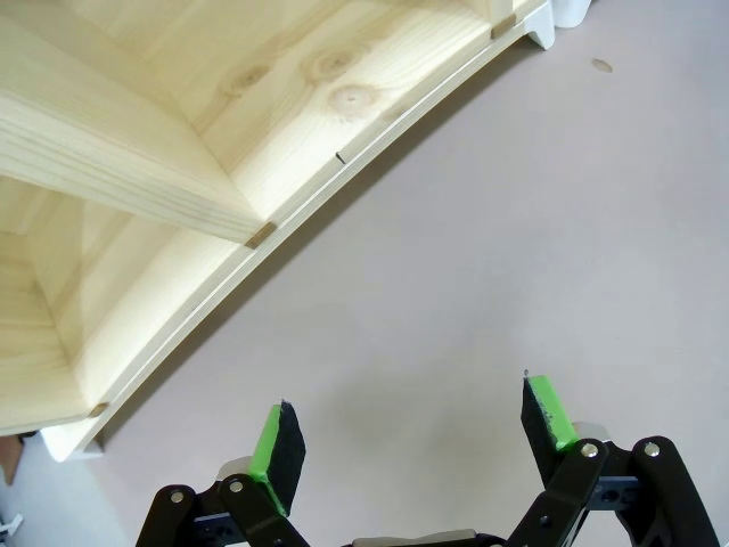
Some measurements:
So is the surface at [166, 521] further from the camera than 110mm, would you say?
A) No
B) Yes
A
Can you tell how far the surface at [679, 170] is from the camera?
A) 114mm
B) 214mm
B
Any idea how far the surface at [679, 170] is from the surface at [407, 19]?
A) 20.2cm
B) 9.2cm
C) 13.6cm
A
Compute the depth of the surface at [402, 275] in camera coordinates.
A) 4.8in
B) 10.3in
B
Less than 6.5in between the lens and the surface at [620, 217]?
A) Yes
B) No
B
